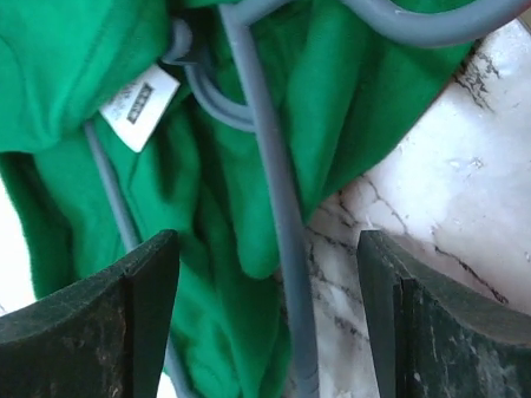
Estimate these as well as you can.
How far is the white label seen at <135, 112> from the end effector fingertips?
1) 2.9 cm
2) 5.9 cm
2) 5.9 cm
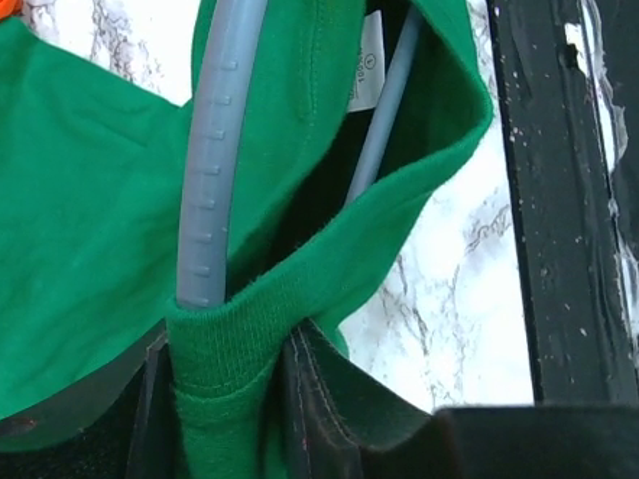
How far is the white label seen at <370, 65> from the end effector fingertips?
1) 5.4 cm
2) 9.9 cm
2) 9.9 cm
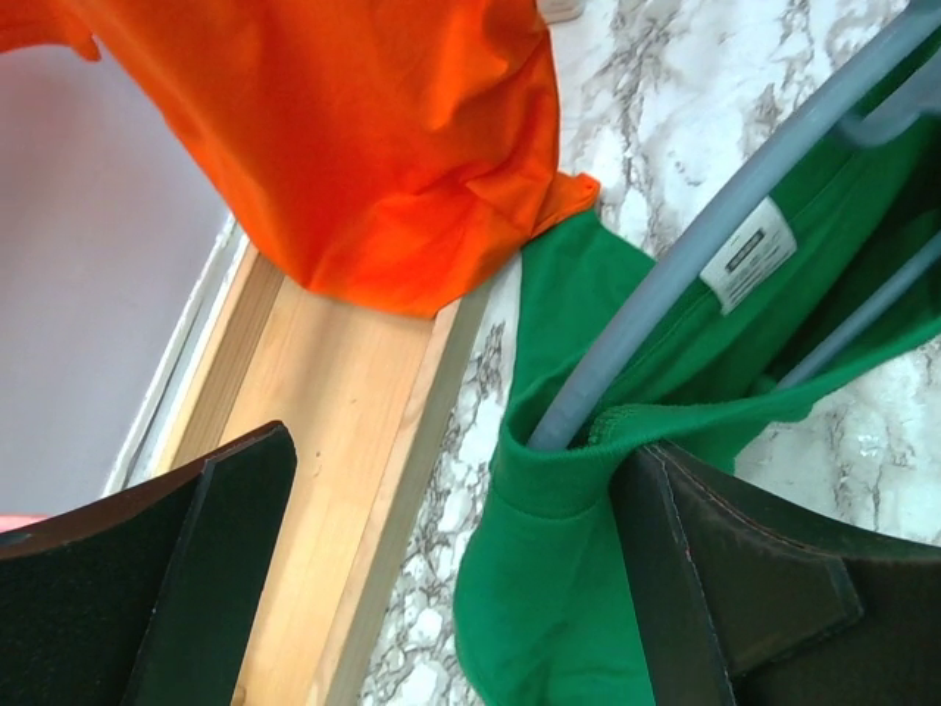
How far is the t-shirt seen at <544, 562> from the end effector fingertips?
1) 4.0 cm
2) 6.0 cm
1) 4.0 cm
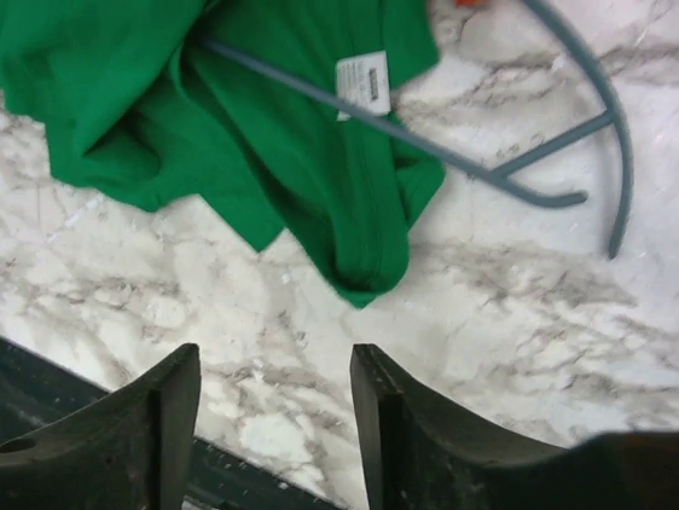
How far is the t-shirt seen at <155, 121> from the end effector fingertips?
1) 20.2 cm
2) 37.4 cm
1) 20.2 cm
